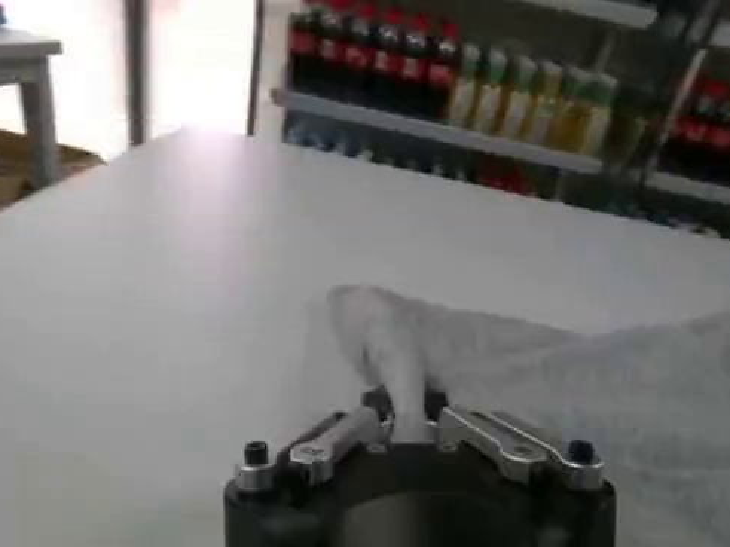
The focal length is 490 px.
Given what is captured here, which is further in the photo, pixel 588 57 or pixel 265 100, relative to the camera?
pixel 588 57

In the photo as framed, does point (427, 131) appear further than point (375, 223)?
Yes

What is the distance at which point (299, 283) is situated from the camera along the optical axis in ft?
1.032

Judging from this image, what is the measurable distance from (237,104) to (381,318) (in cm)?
187.0

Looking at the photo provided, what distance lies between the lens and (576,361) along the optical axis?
0.826 ft

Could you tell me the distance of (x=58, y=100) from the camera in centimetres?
200.0

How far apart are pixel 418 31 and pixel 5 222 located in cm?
114.7

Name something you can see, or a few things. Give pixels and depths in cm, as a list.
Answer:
- fabric (671, 402): 23.8 cm

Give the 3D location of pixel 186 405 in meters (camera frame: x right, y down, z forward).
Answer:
(-0.075, 0.055, 0.207)

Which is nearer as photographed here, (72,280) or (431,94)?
(72,280)

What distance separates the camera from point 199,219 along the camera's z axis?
0.368 metres

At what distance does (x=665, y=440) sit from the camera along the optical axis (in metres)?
0.212

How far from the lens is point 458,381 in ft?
0.750

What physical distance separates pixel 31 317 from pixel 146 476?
0.377 ft

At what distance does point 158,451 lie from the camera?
18.4 cm

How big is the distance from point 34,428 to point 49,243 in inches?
6.06

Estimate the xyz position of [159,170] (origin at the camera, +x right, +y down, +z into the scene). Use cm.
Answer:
(-18.2, -9.2, 43.8)

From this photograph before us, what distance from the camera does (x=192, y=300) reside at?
0.274m
